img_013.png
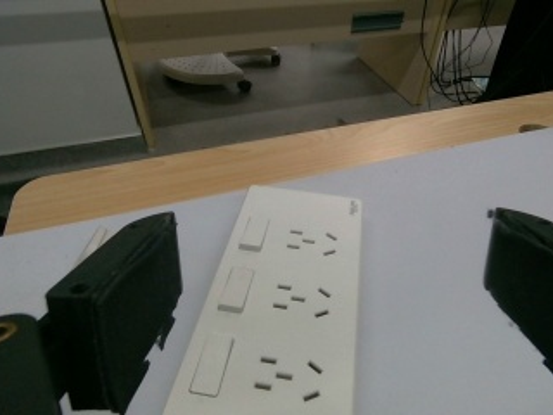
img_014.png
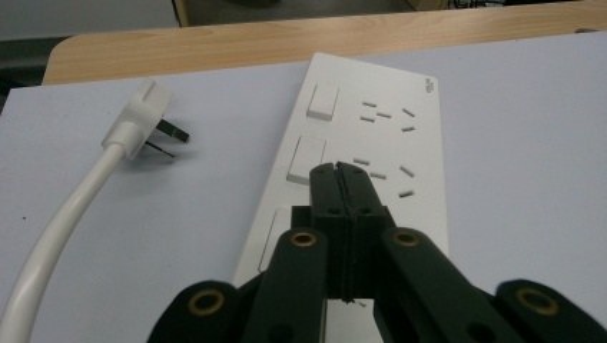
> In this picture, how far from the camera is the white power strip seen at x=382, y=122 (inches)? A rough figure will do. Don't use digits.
seven inches
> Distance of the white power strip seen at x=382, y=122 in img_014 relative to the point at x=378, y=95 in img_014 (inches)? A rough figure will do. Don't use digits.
one inch
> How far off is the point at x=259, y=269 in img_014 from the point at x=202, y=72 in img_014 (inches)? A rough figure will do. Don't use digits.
seven inches
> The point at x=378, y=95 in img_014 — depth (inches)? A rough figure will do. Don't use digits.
seven inches
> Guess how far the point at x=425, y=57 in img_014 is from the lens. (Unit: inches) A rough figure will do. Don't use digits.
ten inches
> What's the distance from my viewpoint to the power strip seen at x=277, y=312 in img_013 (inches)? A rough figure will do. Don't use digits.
eight inches
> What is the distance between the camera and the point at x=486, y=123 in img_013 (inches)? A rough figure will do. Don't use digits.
seventeen inches
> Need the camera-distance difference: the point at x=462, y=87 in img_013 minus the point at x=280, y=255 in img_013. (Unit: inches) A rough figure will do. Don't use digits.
fifty-nine inches
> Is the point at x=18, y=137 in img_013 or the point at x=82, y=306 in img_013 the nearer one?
the point at x=82, y=306 in img_013
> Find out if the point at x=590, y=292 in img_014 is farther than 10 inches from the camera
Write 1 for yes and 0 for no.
0
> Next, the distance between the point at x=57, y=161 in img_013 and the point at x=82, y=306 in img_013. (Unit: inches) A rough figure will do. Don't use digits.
sixty-one inches
